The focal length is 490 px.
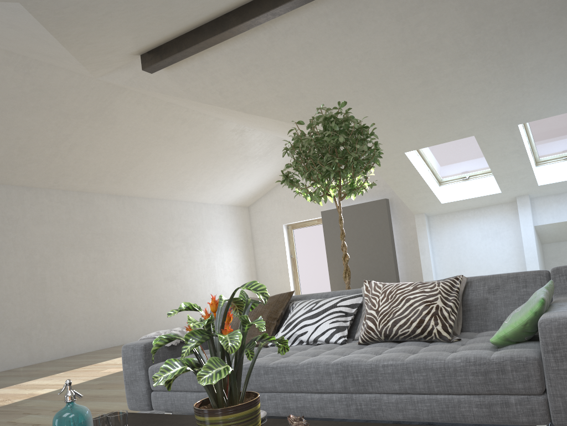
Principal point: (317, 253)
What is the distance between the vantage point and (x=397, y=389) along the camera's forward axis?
6.82 feet

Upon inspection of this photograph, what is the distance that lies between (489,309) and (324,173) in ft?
4.73

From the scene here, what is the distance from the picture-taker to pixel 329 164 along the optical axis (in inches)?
137

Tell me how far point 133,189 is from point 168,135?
169 cm

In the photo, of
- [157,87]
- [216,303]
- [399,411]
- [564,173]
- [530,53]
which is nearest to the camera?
[216,303]

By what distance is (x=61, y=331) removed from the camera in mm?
7967

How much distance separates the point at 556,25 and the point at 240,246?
28.3 feet

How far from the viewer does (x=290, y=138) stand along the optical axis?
9.85 meters

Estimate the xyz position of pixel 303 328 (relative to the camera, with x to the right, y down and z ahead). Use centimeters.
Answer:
(-8, 43, 286)

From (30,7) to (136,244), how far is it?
6564 millimetres

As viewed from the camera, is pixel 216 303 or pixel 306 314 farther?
pixel 306 314

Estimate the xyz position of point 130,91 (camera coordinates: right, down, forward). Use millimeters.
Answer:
(-2611, -2272, 6877)

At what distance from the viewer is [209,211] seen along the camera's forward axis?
1141 cm

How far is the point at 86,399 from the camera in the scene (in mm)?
4220

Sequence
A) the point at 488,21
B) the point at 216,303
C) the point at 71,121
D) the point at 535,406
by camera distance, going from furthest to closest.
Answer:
the point at 71,121, the point at 488,21, the point at 535,406, the point at 216,303

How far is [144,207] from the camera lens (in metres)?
9.78

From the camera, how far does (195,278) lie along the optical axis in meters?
10.7

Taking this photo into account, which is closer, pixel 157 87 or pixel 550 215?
pixel 157 87

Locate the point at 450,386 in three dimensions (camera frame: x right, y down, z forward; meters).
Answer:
(0.53, 0.53, 1.97)

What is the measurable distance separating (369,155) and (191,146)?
6.16 meters

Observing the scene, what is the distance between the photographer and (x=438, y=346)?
2.23m

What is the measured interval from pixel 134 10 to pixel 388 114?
360cm

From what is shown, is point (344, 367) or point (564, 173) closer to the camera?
point (344, 367)
